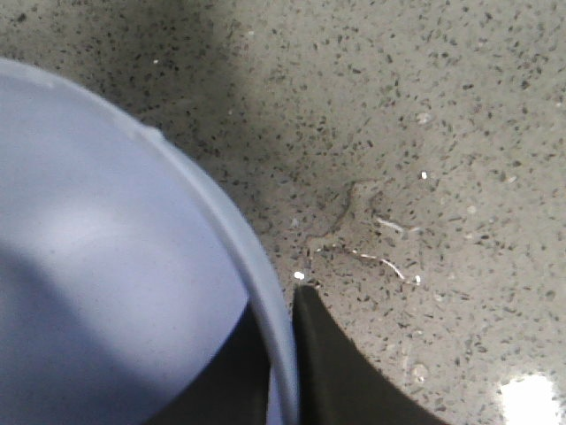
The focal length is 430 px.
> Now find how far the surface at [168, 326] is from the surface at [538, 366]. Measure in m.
0.135 metres
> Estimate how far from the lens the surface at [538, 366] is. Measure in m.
0.159 metres
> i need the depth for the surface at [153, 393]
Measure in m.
0.157 metres
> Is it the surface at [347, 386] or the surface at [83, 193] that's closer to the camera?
The surface at [347, 386]
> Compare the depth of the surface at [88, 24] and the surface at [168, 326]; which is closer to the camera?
The surface at [168, 326]
